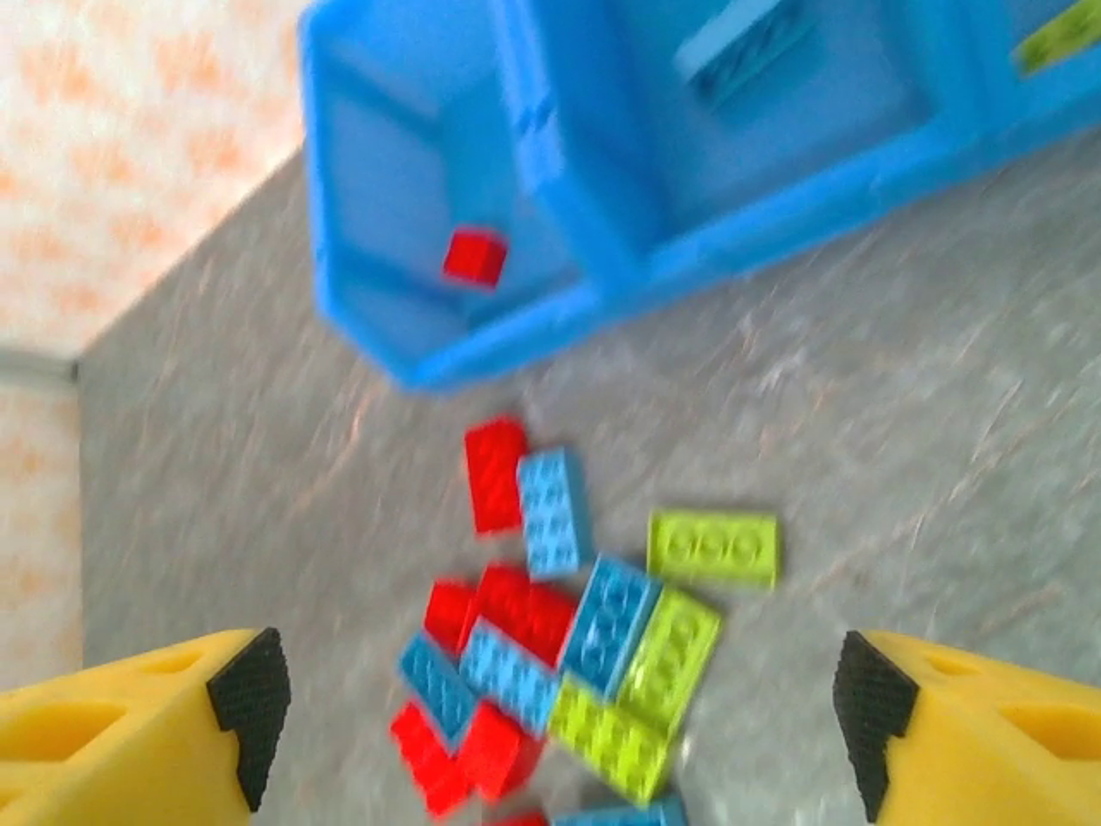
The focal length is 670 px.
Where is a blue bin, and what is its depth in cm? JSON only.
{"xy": [541, 121], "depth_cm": 28.9}
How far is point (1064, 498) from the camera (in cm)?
25.9
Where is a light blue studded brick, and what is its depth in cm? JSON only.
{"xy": [621, 594], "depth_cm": 33.8}
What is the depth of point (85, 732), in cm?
7.1
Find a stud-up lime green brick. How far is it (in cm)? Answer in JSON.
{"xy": [719, 546], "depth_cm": 32.4}
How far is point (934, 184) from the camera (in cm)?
27.5
